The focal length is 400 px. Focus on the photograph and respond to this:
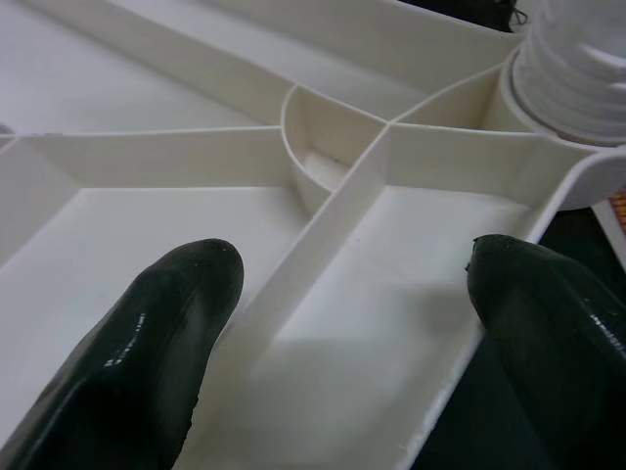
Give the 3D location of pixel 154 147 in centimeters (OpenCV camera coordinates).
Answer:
(-6.2, -3.1, 15.0)

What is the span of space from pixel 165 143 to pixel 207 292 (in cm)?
9.1

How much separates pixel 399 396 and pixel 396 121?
8.8 cm

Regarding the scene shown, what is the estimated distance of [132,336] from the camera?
0.192 ft

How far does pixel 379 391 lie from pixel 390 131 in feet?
0.263

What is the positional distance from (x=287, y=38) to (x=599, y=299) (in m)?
0.192

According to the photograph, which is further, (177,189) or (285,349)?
(177,189)

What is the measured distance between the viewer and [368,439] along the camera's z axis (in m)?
0.097

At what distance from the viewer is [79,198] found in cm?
16.4

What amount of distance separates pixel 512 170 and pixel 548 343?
75mm

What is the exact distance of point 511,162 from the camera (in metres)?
0.123

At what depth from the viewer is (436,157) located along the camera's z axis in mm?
133

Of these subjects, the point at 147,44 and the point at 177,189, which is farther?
the point at 147,44

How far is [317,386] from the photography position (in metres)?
0.106

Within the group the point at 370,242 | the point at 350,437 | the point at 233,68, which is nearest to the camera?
the point at 350,437

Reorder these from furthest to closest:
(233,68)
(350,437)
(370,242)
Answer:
(233,68) > (370,242) > (350,437)

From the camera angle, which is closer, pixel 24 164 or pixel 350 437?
pixel 350 437

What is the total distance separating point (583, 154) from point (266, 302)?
0.097m

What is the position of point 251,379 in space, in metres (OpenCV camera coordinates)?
(-0.018, 0.042, 0.111)

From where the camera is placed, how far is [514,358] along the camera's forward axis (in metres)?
0.074

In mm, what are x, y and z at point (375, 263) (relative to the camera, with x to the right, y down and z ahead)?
(18, 11, 125)

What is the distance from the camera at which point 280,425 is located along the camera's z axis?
0.330 feet

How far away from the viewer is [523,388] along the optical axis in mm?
71
